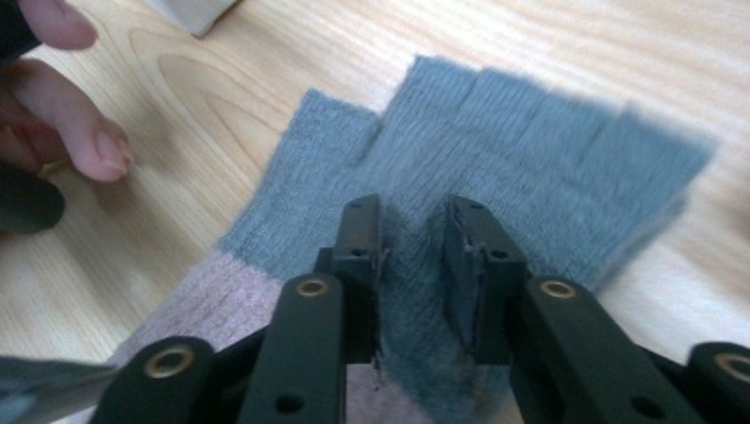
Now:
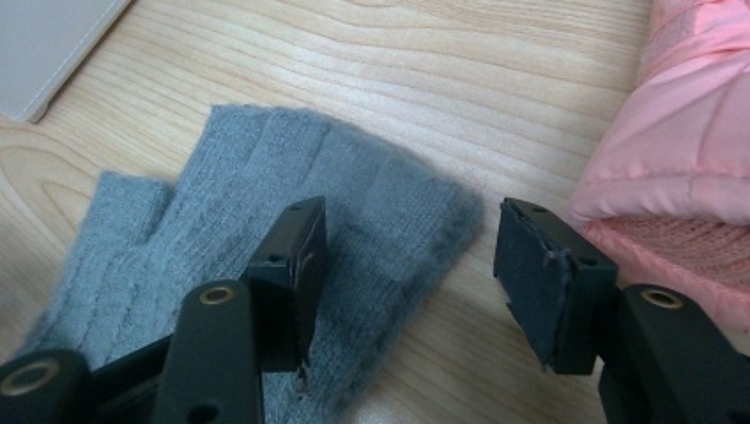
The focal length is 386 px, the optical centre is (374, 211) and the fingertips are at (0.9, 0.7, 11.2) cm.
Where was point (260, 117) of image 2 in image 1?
[471, 74]
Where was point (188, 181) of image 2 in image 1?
[396, 118]
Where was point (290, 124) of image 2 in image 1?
[506, 86]
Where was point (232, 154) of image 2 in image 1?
[442, 103]
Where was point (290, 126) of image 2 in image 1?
[506, 88]
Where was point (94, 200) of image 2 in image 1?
[300, 115]
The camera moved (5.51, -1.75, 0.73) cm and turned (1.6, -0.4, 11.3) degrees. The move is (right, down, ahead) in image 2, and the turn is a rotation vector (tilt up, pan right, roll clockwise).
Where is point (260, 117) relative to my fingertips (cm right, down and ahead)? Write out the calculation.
Same point in image 1: (471, 74)
Lens distortion: small
Without the rotation = (471, 74) rotated by (-1.6, 0.4, -11.3) degrees = (445, 69)
Disparity in x = 445 - 260 = 185 px
Pixels from centre = 445 - 374 = 71 px
Depth = (focal length * move right - pixels from centre * move ahead) / disparity = (386 * 5.51 - 71 * 0.73) / 185 = (2126.86 - 51.83) / 185 = 2075.03 / 185 = 11.2 cm
Right of the camera = (x - centre x) * depth / focal length = (260 - 374) * 11.2 / 386 = -3.3 cm
Down from the camera = (y - centre y) * depth / focal length = (117 - 211) * 11.2 / 386 = -2.7 cm
Offset = (right, down, depth) - fingertips = (-3.3, -2.7, 11.2) - (0.9, 0.7, 11.2) = (-4.2, -3.4, 0.0) cm
Between the fingers? no
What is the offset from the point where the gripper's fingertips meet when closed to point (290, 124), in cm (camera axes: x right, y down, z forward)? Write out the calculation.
Same point in image 1: (506, 86)
Lens distortion: small
Without the rotation = (506, 86) rotated by (-1.6, 0.4, -11.3) degrees = (482, 74)
Disparity in x = 482 - 290 = 192 px
Pixels from centre = 482 - 374 = 108 px
Depth = (focal length * move right - pixels from centre * move ahead) / disparity = (386 * 5.51 - 108 * 0.73) / 192 = (2126.86 - 78.84) / 192 = 2048.02 / 192 = 10.7 cm
Right of the camera = (x - centre x) * depth / focal length = (290 - 374) * 10.7 / 386 = -2.3 cm
Down from the camera = (y - centre y) * depth / focal length = (124 - 211) * 10.7 / 386 = -2.4 cm
Offset = (right, down, depth) - fingertips = (-2.3, -2.4, 10.7) - (0.9, 0.7, 11.2) = (-3.2, -3.1, -0.5) cm
Between the fingers? no
